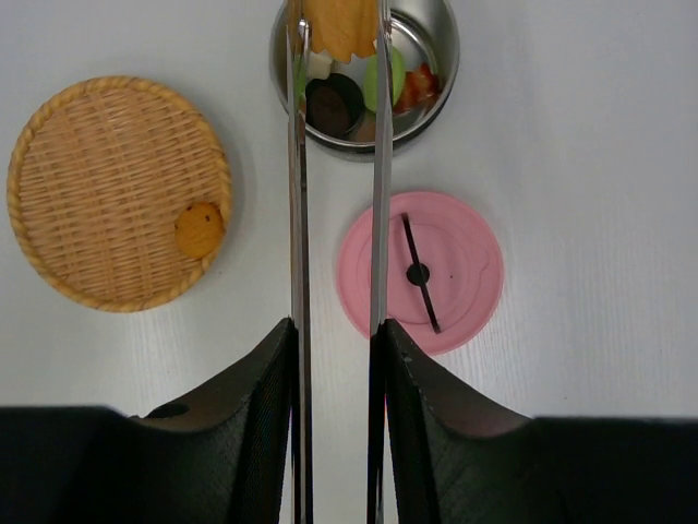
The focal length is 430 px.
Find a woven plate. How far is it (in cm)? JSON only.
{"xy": [104, 197], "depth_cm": 33.5}
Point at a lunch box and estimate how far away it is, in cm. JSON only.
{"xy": [445, 55], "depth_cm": 29.2}
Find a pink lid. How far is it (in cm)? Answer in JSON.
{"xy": [458, 251], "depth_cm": 31.4}
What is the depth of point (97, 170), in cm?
33.4
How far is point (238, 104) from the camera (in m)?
0.333
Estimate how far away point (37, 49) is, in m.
0.342
